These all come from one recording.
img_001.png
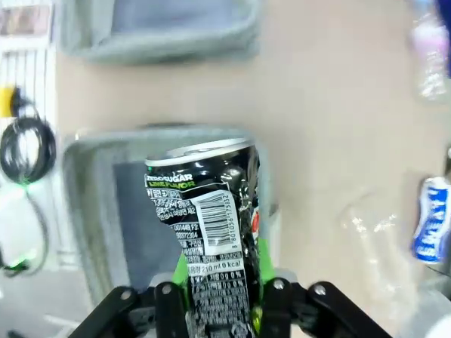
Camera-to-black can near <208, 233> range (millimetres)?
104
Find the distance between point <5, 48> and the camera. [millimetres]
373
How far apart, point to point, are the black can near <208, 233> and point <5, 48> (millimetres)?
576
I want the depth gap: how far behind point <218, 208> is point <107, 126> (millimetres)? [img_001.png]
236
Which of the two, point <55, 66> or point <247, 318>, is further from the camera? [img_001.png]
point <55, 66>
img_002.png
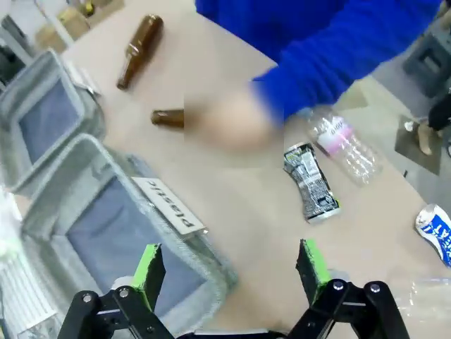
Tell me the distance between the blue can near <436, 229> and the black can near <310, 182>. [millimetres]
234
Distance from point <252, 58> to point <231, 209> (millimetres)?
300
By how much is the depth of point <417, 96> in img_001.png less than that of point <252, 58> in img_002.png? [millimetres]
145
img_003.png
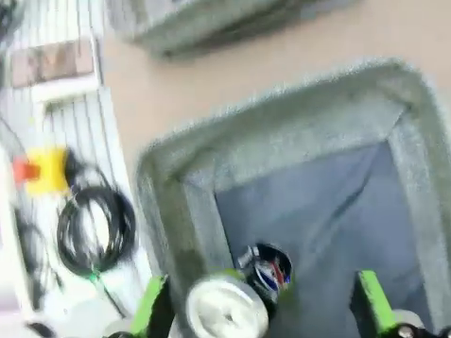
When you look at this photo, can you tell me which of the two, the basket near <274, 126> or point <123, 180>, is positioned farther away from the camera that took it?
point <123, 180>
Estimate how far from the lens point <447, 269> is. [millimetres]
226
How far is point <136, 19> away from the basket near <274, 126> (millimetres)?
174
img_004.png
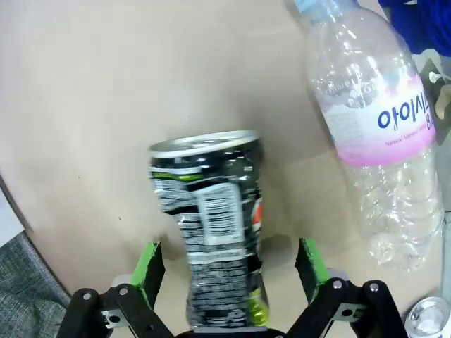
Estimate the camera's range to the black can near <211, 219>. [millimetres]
107
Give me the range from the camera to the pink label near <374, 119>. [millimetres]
91
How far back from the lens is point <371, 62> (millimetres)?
86
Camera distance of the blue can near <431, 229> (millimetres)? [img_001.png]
320
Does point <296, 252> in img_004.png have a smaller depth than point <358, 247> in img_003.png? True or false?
True
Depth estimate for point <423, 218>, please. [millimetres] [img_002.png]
315
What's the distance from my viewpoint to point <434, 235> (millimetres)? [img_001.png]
317
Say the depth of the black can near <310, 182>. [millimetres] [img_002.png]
340
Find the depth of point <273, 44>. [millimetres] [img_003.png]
303
